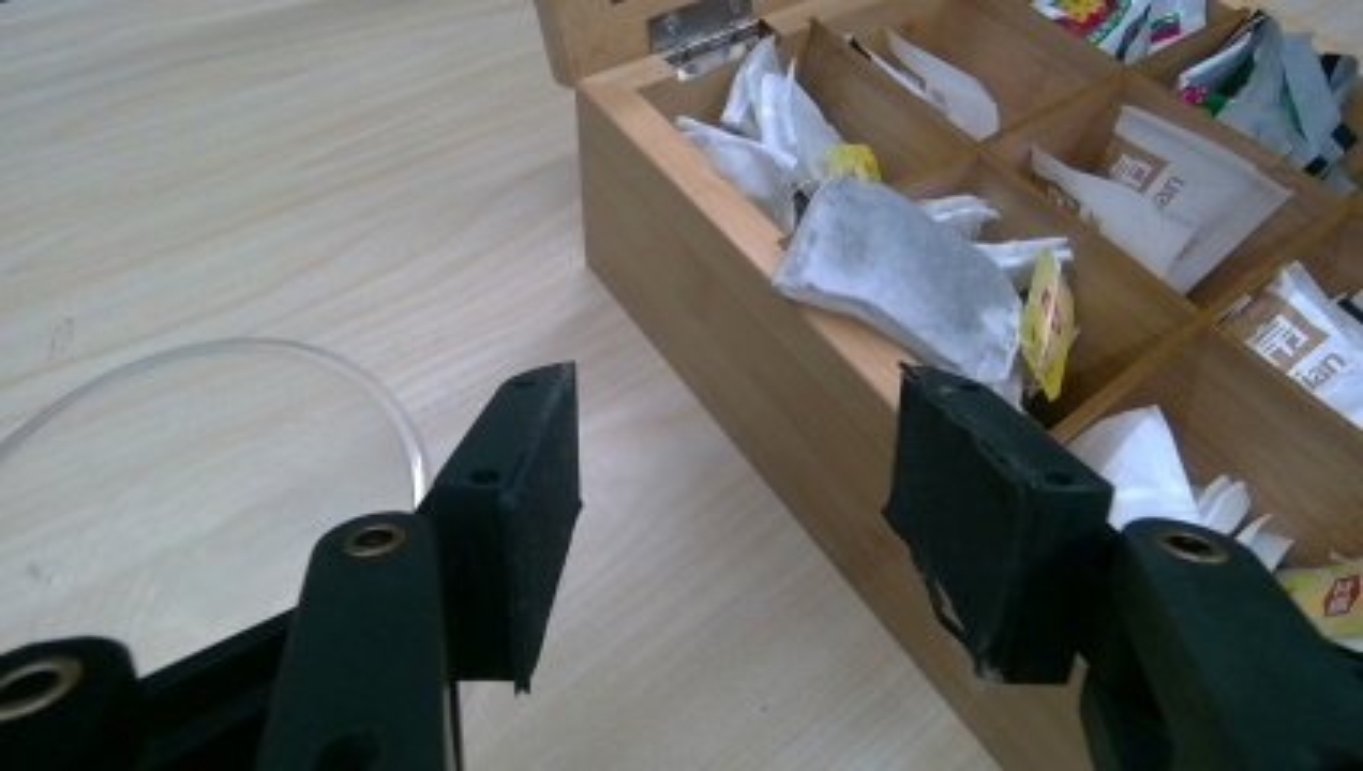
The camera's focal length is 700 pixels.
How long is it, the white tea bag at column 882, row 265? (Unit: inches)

2.2 inches

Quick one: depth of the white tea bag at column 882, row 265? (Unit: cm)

14.9 centimeters

